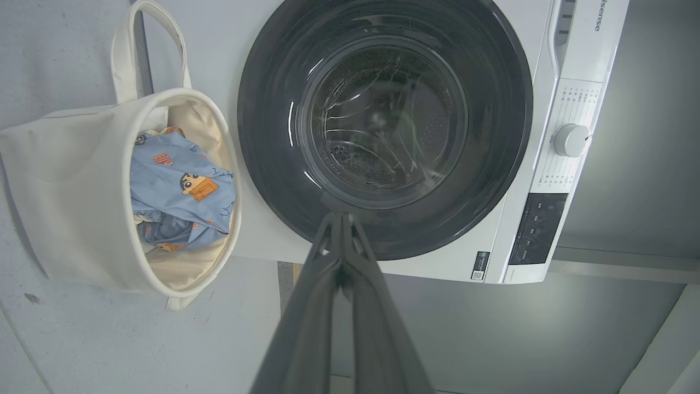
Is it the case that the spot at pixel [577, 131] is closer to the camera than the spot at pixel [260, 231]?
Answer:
yes
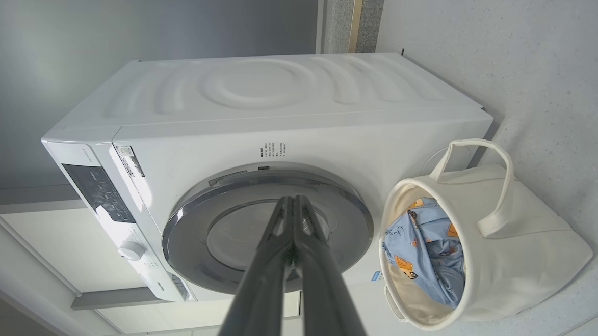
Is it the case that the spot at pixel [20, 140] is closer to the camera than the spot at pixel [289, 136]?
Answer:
no
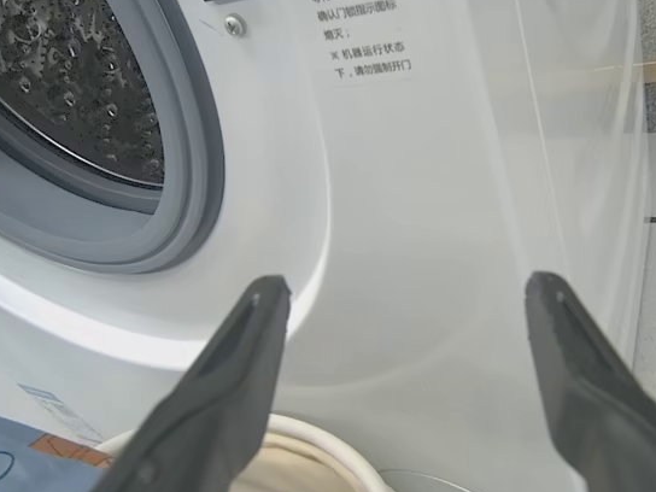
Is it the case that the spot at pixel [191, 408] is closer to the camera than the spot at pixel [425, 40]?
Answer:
yes
